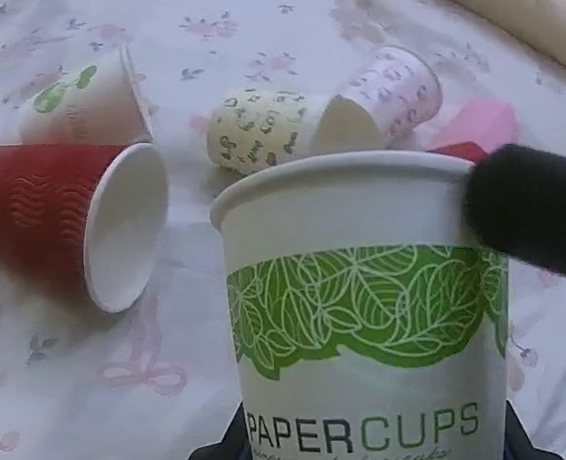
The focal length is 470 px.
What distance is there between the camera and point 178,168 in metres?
0.307

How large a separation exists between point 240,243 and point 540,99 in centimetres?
41.1

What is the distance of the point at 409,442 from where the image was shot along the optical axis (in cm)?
7.0

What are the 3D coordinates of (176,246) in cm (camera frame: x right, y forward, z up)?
(-6.4, 27.5, -0.9)

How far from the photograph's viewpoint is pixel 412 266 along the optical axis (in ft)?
0.241

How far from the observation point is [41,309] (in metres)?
0.244

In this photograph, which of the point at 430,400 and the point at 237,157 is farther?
the point at 237,157

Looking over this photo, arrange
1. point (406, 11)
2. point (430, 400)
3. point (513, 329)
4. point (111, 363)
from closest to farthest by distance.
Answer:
point (430, 400)
point (111, 363)
point (513, 329)
point (406, 11)

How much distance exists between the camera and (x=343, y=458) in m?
0.072

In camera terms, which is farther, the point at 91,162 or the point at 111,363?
the point at 111,363

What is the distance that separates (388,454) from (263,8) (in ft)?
1.452

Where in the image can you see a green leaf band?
(367, 306)

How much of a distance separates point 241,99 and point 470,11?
338mm

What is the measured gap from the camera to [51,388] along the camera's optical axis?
0.219m

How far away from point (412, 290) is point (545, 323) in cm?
25.1

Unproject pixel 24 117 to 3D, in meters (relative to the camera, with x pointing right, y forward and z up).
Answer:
(-0.167, 0.261, 0.075)

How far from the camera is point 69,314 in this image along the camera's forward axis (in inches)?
9.64

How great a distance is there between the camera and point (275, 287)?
8.0 cm
